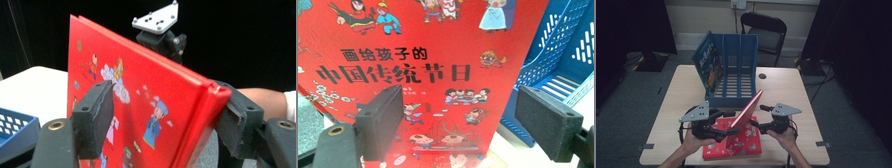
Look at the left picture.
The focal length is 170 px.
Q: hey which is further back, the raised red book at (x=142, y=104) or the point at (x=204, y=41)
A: the point at (x=204, y=41)
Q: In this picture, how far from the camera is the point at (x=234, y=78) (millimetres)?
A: 1312 millimetres
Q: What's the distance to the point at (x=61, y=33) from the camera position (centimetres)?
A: 143.4 centimetres
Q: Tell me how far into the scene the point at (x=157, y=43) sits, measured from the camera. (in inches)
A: 8.6 inches
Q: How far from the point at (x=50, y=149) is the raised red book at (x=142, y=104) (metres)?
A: 0.051 metres
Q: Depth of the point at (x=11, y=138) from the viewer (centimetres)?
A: 24.6 centimetres
